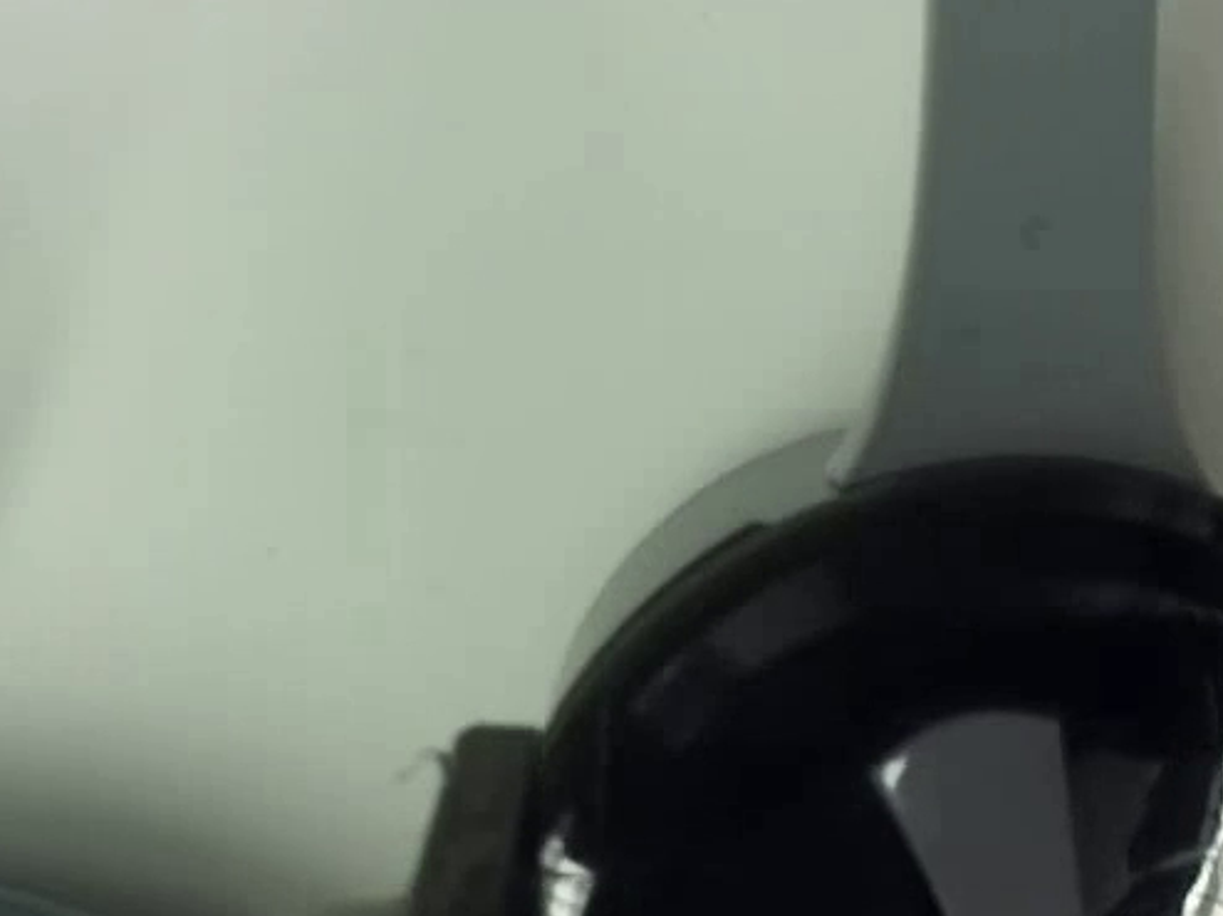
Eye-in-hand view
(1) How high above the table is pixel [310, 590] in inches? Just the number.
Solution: 0.0
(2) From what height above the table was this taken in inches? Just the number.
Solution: 10.5
